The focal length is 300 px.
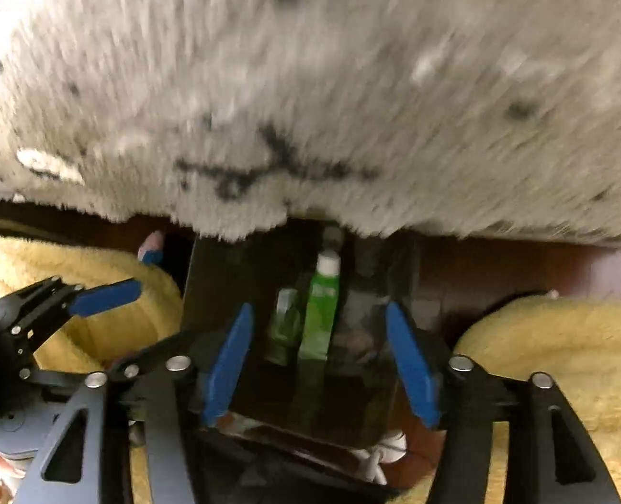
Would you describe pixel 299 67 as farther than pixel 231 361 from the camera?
No

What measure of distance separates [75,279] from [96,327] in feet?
0.209

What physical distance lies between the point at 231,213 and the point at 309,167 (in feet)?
0.256

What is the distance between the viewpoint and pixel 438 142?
8.2cm

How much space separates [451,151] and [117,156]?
0.518 feet

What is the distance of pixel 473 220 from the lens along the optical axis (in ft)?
0.412

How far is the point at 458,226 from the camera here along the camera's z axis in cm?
13.4

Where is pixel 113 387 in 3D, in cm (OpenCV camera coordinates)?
(-5.6, 3.9, 6.3)

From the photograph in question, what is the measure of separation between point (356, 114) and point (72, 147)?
16.0 cm

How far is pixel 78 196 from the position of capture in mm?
208

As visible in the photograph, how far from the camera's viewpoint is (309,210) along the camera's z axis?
165 millimetres

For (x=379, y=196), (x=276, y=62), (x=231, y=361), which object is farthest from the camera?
(x=379, y=196)

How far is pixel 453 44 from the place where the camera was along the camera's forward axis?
47mm

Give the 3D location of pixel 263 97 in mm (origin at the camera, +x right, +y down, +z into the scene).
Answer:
(-15, -46, 80)

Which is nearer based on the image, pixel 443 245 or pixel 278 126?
pixel 278 126

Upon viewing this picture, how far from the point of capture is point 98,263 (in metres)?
0.298

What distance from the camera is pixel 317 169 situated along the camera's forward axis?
117mm

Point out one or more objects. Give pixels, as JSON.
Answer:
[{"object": "green tube", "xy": [320, 317]}, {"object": "bottle", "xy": [283, 327]}]
